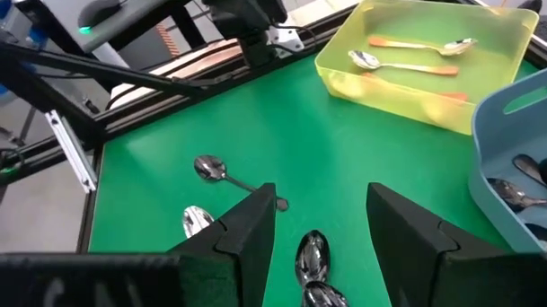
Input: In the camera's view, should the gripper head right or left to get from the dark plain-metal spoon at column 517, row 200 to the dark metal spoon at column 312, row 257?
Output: left
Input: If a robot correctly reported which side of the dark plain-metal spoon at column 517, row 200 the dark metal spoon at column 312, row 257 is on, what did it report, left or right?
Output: left
